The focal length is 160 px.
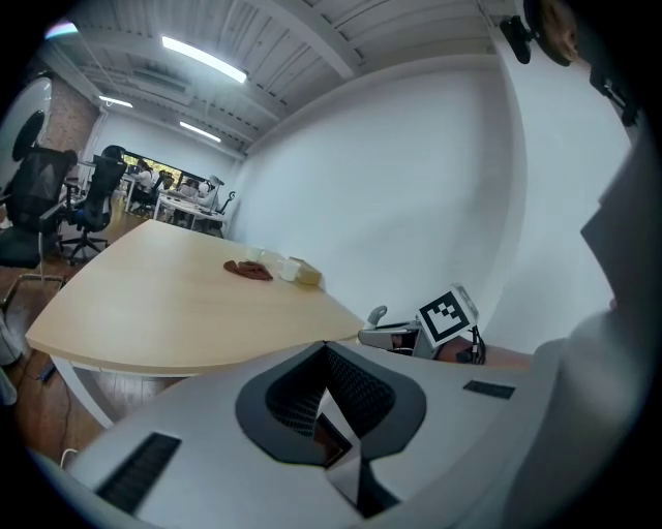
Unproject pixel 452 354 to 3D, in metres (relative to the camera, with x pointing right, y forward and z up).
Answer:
(0.173, 0.167, -0.131)

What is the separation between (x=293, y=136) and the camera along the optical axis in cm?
180.9

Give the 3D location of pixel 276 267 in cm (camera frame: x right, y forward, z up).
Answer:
(-33.3, 95.6, -3.0)

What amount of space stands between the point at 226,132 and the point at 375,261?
5.94m

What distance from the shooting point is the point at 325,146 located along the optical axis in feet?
4.04

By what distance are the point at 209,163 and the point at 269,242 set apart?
4.69 meters

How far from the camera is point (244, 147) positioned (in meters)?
4.13

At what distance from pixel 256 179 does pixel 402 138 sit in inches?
101.78

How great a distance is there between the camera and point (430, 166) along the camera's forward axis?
0.61m

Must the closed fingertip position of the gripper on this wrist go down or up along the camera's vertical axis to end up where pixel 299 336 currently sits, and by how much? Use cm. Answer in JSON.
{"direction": "down", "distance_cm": 16.6}

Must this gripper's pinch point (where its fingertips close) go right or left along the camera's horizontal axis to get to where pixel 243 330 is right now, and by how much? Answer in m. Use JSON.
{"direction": "left", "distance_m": 0.226}

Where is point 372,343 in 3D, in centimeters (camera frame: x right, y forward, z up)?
(7.5, 24.8, -14.1)

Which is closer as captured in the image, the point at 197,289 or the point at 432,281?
the point at 197,289

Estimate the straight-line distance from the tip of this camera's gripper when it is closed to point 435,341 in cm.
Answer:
15.3

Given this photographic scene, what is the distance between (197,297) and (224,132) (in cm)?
590.4

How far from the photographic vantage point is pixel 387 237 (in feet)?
2.35

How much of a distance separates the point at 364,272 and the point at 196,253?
0.82 metres

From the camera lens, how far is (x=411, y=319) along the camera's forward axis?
571 millimetres

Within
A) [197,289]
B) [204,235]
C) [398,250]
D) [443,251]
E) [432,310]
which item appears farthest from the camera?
[204,235]

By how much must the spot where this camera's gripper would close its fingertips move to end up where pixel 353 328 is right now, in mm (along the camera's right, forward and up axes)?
(91, 506, -221)

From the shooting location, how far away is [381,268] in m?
0.71

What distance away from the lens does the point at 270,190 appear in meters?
1.85

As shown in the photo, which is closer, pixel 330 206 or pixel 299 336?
pixel 299 336

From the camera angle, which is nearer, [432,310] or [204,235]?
[432,310]

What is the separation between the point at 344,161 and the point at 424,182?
0.63 m

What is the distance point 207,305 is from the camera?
359mm

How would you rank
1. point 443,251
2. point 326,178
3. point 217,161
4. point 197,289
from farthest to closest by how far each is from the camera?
point 217,161, point 326,178, point 443,251, point 197,289
